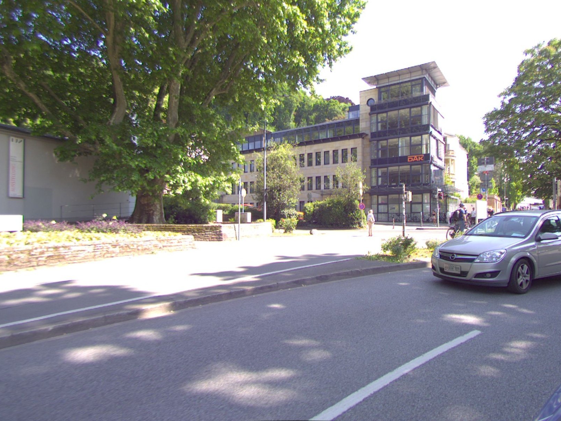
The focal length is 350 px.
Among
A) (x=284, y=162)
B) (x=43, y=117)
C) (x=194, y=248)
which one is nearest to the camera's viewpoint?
(x=194, y=248)

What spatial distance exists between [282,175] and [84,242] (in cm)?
2602

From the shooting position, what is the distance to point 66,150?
63.9 ft

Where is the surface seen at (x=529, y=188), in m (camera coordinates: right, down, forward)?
(31.89, -2.65, 42.99)

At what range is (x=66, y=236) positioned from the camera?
9960 millimetres

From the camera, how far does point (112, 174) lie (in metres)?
18.1

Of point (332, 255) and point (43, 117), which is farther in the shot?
point (43, 117)

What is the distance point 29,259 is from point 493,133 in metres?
44.3

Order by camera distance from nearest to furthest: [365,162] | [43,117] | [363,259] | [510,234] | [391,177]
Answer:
[510,234] < [363,259] < [43,117] < [365,162] < [391,177]

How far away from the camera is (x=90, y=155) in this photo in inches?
913

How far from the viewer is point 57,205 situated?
21.3m

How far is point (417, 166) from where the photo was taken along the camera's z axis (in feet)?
134

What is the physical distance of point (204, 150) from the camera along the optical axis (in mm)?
21424

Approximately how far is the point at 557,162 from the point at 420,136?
22.6 metres

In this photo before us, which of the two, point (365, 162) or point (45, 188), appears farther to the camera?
point (365, 162)

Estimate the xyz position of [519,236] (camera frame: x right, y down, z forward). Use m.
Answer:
(4.55, 0.48, 6.41)

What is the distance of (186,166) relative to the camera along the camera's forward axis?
20832 millimetres

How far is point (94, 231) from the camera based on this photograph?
1141 centimetres

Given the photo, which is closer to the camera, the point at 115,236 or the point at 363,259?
the point at 363,259

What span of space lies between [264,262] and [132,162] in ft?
37.6

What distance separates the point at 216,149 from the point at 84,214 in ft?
30.4

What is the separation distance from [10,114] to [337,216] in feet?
78.9

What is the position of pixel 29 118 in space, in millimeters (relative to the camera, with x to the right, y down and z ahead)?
(-13910, -4964, 20044)
